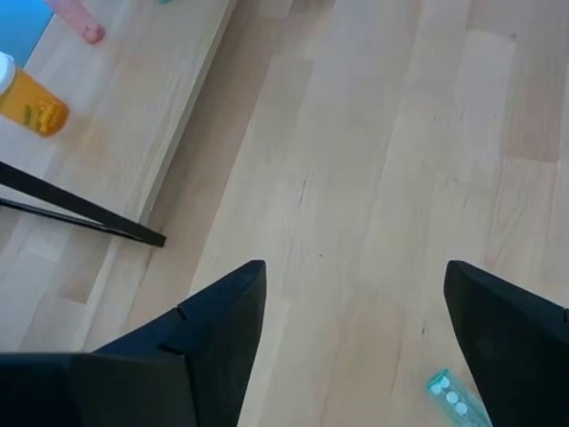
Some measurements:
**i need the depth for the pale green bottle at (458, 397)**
263mm or so.

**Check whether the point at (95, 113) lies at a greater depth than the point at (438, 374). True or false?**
True.

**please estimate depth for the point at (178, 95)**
The depth is 363mm.

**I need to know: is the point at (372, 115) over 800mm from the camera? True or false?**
False.

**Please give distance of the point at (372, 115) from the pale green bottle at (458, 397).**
248mm

